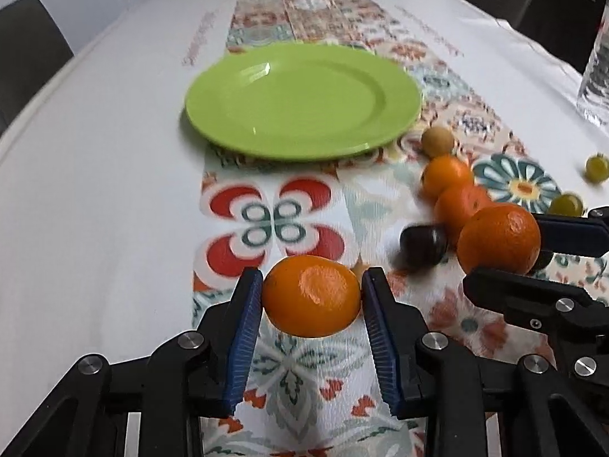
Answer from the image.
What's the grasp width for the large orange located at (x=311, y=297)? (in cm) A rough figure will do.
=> 3 cm
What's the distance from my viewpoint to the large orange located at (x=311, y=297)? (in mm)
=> 109 mm
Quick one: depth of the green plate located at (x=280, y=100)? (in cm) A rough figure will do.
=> 32 cm
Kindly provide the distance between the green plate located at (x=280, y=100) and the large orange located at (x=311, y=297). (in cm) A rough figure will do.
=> 24 cm
